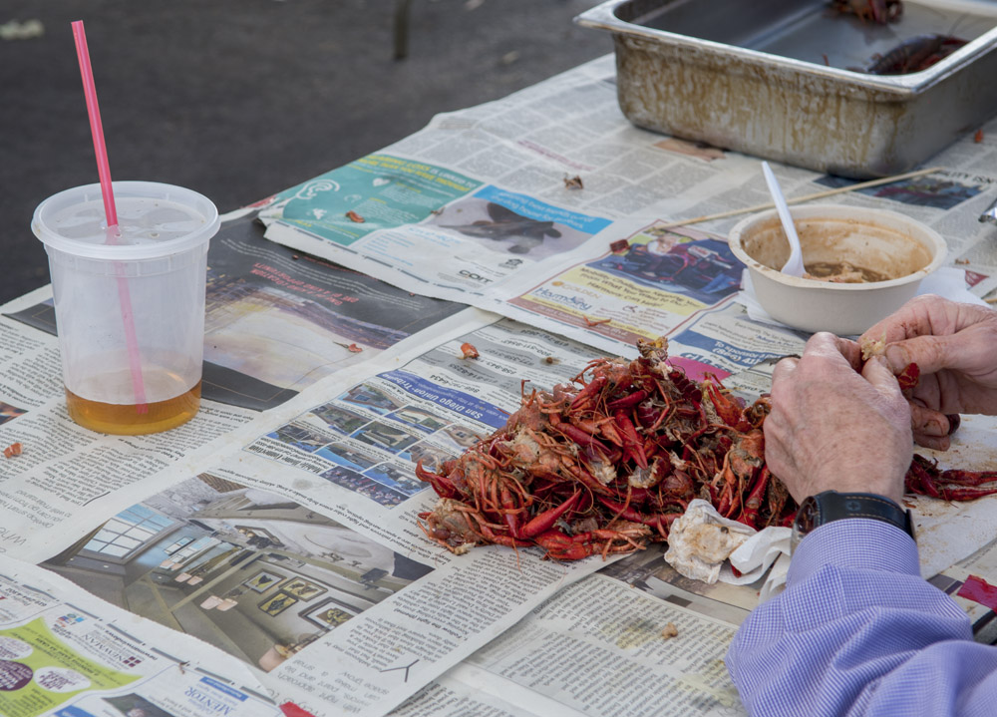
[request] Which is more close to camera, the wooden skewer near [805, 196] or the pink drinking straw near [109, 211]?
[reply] The pink drinking straw
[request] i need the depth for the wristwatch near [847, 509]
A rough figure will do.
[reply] 79 centimeters
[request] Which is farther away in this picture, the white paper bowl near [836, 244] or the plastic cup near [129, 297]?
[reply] The white paper bowl
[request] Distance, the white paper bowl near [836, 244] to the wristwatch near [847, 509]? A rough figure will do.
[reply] 37 centimeters
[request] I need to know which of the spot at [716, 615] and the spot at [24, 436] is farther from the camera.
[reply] The spot at [24, 436]
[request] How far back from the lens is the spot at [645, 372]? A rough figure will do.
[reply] 91 centimeters
